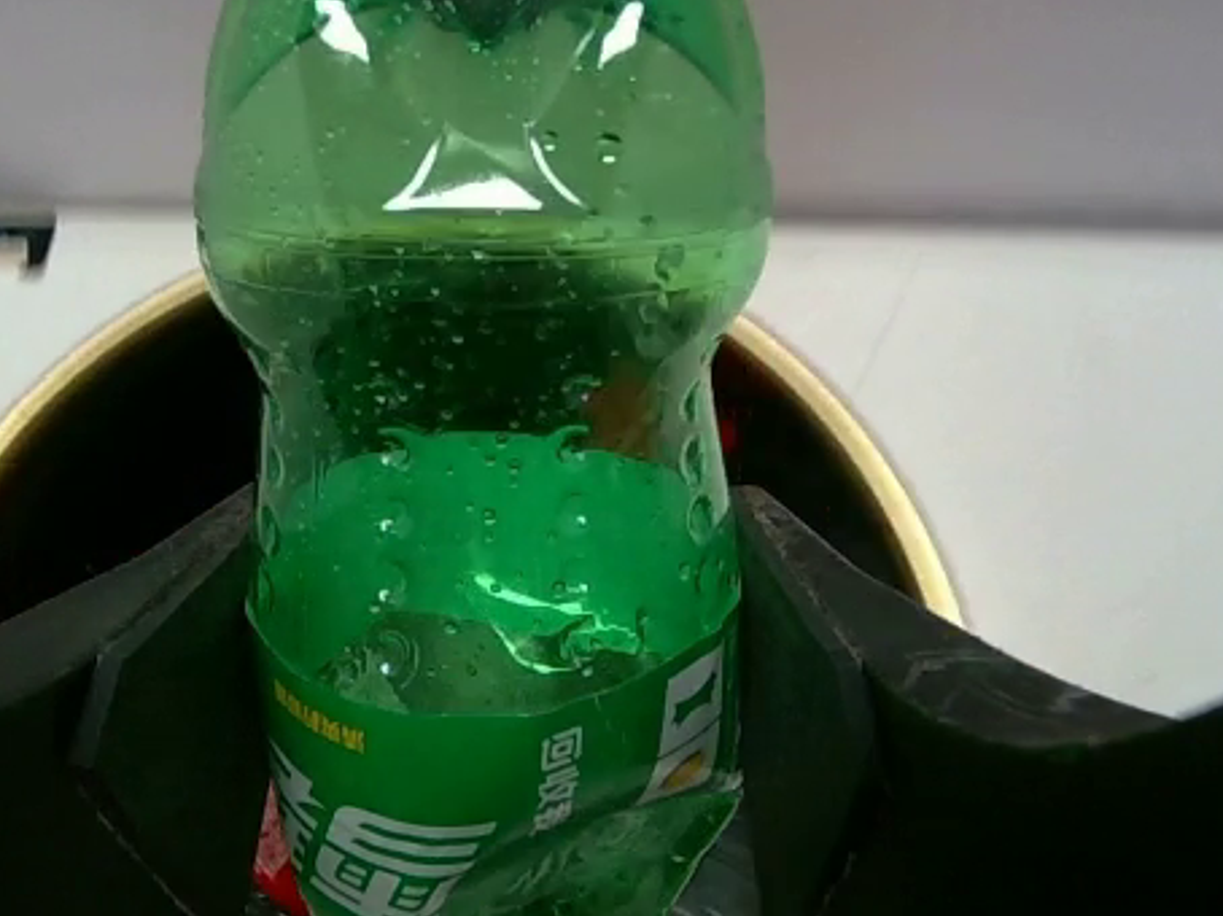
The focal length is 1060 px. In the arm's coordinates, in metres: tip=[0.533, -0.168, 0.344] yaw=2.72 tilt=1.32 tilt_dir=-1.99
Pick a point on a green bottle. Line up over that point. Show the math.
Green bottle: at (483, 187)
Where the gripper would land: (512, 506)
Offset right in the image ≈ 0.001 m
Offset up in the image ≈ 0.009 m
Image right, in the arm's axes = (cos(yaw), sin(yaw)) = (cos(2.72), sin(2.72)) = (-0.912, 0.409)
Image up, in the arm's axes = (-sin(yaw), cos(yaw)) = (-0.409, -0.912)
Move = offset right · image right + offset up · image up = 0.001 · (-0.912, 0.409) + 0.009 · (-0.409, -0.912) = (-0.005, -0.008) m
New position = tip + move = (0.533, -0.168) + (-0.005, -0.008) = (0.528, -0.176) m
Length of the move = √((-0.005)² + (-0.008)²) = 0.009 m
Lined up before the move (within 0.02 m)? 0.009 < 0.02, so yes
